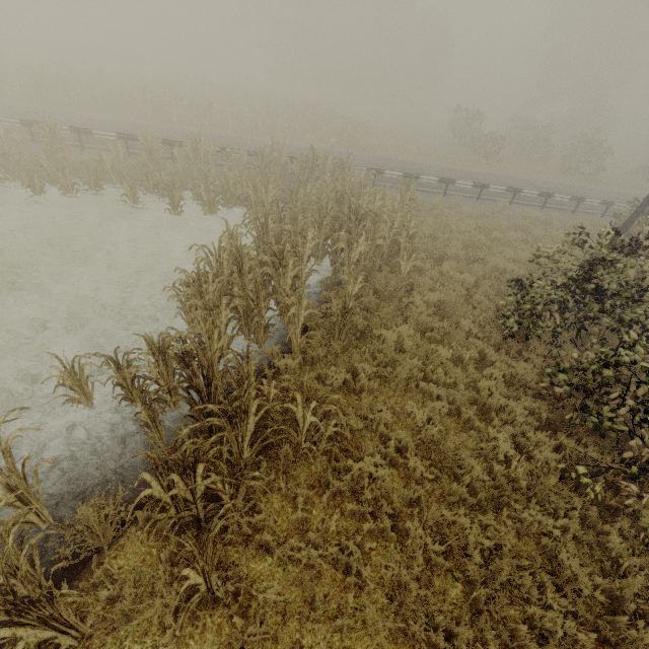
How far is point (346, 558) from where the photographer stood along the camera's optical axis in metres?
4.01

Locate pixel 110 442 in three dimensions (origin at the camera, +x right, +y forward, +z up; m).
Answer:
(-3.44, 5.20, -1.89)

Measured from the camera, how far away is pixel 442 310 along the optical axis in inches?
352

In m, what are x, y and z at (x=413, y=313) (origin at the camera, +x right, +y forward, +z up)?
(2.27, 8.31, 0.27)

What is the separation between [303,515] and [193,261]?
848cm

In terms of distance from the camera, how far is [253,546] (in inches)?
167

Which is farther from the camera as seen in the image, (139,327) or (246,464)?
(139,327)

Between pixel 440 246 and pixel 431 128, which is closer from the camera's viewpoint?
pixel 440 246

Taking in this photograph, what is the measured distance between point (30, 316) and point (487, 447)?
10224 mm

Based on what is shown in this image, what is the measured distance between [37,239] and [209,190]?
5.67 metres

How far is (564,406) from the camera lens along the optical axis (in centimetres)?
680

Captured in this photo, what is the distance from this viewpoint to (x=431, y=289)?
10070 millimetres

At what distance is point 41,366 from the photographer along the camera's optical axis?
6438 mm

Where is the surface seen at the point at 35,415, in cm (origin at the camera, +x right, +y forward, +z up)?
(-492, 553, -155)

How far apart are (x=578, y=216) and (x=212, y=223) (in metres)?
20.2

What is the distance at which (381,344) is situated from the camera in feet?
24.6

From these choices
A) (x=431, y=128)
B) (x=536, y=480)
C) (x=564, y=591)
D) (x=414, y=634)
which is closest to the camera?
(x=414, y=634)

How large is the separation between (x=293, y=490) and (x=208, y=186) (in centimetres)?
1124

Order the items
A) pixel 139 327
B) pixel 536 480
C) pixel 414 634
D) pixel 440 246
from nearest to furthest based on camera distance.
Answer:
pixel 414 634 → pixel 536 480 → pixel 139 327 → pixel 440 246

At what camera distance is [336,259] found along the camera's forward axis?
30.9 ft

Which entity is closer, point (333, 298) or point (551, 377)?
point (551, 377)
